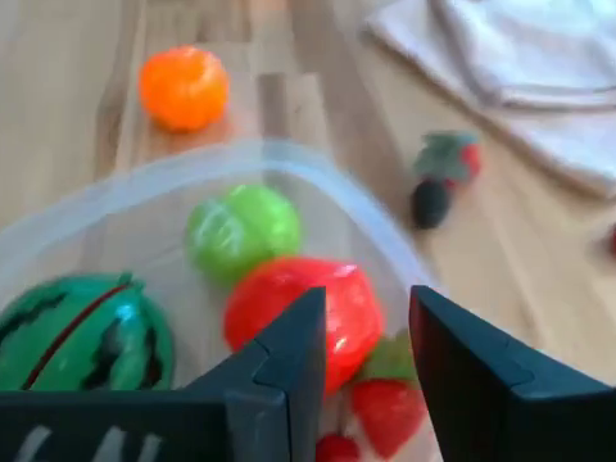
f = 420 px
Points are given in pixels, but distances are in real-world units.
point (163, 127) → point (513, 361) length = 0.250 m
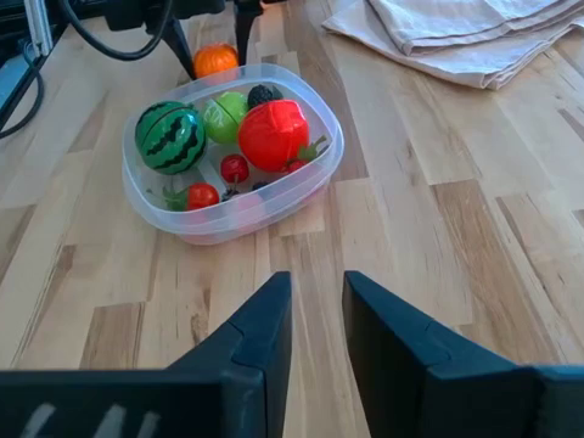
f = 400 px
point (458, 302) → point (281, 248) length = 0.123 m
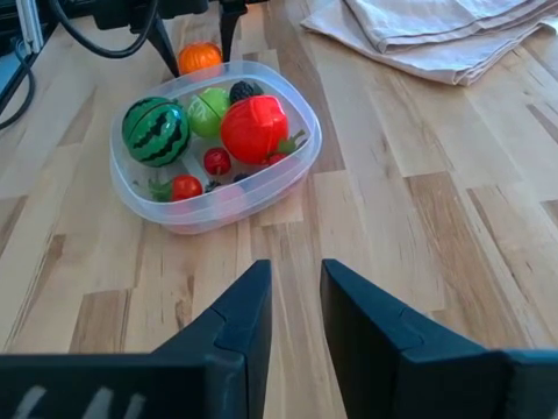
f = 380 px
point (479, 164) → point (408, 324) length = 0.290 m
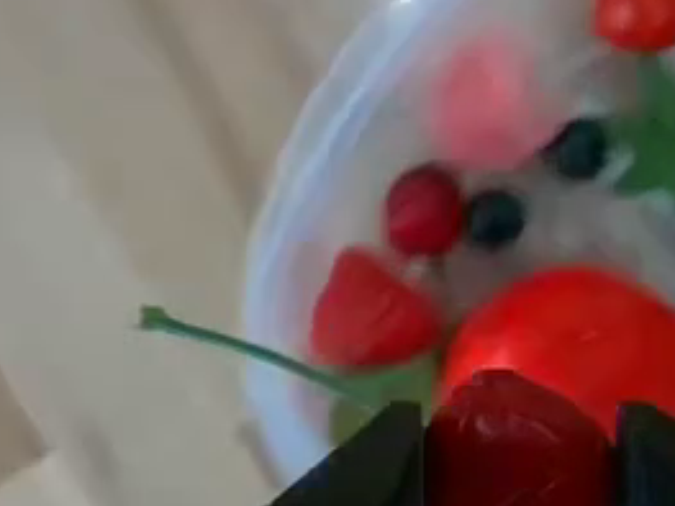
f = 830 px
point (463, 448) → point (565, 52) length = 0.142 m
